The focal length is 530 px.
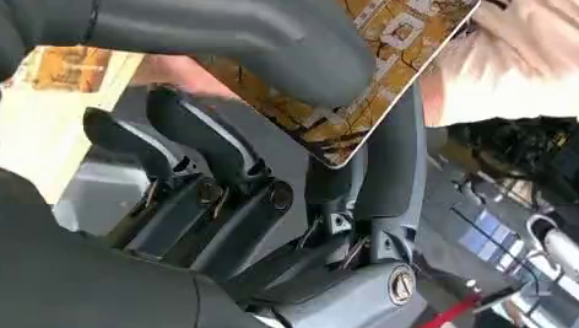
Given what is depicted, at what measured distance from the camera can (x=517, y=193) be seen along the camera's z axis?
1.85 metres

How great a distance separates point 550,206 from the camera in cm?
173.8

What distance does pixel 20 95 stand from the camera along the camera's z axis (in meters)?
0.49

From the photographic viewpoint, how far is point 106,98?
556mm

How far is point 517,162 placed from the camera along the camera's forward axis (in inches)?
71.31

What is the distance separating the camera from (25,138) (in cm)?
51.8

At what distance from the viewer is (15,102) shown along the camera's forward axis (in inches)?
19.33

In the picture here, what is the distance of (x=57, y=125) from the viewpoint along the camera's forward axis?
0.53 meters
